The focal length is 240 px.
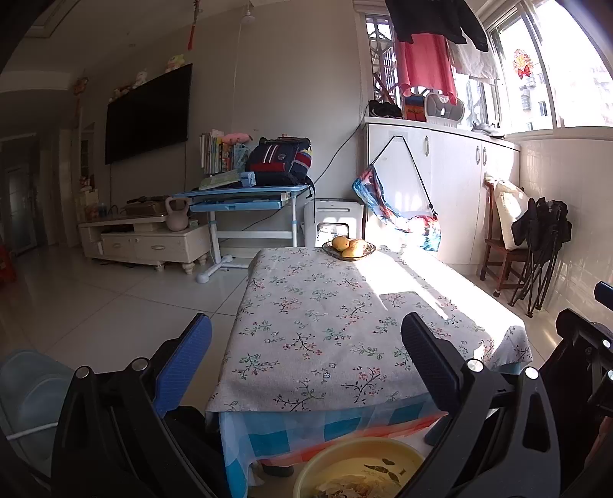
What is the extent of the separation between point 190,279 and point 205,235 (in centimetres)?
34.0

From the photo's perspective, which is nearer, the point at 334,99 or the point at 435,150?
the point at 435,150

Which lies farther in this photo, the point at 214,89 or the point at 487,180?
the point at 214,89

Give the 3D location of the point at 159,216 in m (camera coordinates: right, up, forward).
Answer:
(-1.028, 0.230, 1.439)

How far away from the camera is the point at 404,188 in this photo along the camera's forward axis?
4.274 ft

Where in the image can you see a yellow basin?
(360,467)

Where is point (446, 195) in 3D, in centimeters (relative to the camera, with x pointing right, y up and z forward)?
(89.7, 33.9, 128.0)

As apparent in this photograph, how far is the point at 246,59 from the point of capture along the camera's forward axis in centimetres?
132.5

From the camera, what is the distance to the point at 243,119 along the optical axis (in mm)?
1502

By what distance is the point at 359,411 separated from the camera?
26.2cm

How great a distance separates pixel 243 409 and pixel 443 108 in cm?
197.2

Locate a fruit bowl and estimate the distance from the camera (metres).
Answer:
[348, 248], 0.620 metres

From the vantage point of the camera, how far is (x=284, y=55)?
4.285ft

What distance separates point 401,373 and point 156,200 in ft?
6.12

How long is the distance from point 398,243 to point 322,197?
1.991 feet

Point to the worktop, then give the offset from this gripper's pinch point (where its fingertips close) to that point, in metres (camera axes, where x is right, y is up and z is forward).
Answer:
(325, 306), offset (0.037, -0.066, 0.275)

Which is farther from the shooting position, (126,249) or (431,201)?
(126,249)

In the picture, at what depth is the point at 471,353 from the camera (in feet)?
0.82

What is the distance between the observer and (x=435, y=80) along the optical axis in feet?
3.38

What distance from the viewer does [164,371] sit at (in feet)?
0.21
